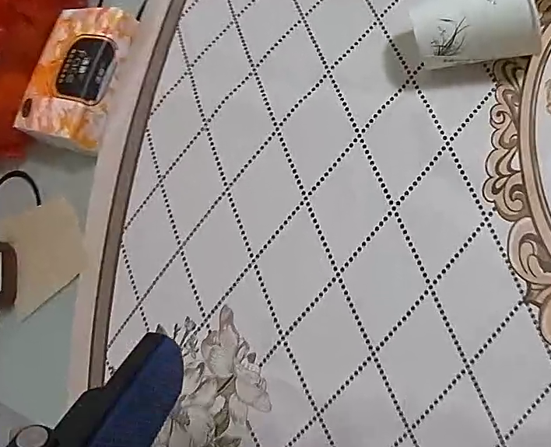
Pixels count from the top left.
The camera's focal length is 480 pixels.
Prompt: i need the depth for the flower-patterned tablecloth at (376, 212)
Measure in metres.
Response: 0.348 m

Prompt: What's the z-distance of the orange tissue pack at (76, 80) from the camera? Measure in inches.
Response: 16.1 in

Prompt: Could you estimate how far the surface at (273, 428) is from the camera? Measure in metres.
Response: 0.348 m

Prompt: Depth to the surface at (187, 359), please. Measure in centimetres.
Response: 38.1 cm

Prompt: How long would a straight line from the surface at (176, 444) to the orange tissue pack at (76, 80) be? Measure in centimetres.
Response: 33.3 cm

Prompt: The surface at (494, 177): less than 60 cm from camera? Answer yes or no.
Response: Yes

